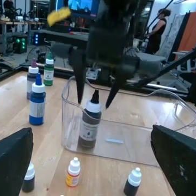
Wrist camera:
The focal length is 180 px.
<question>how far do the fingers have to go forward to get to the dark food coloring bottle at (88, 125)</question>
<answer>0.186 m</answer>
